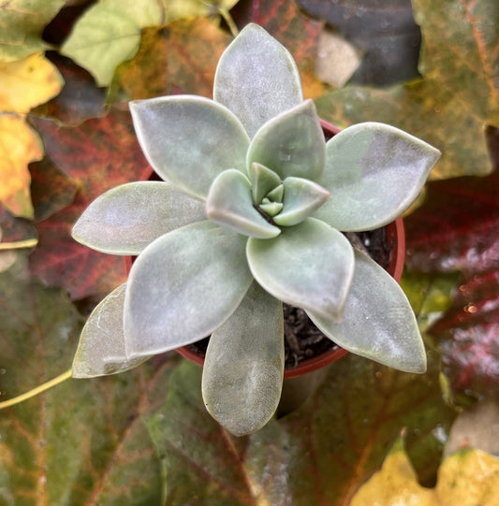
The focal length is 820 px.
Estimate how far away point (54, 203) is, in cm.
26.8
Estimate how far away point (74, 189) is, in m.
0.267
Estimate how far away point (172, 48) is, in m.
0.261
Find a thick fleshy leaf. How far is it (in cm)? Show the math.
Position in the image: (245, 365)
Opposite edges: (232, 432), (260, 288)
Apparent size = √((260 − 232)² + (432 − 288)²) = 147 px
Real size ≈ 3.7 cm
Depth = focal length × real size / apparent size = 820 × 3.7 / 147 = 20.6 cm
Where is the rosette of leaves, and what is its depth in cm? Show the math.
Position in the image: (250, 235)
Opposite edges: (124, 369), (317, 117)
Apparent size = √((317 − 124)² + (369 − 117)²) = 317 px
Real size ≈ 7.3 cm
Depth = focal length × real size / apparent size = 820 × 7.3 / 317 = 18.9 cm
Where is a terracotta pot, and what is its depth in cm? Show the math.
Position in the image: (337, 352)
Opposite edges: (198, 365), (401, 219)
Apparent size = √((401 − 198)² + (365 − 219)²) = 250 px
Real size ≈ 7.2 cm
Depth = focal length × real size / apparent size = 820 × 7.2 / 250 = 23.6 cm
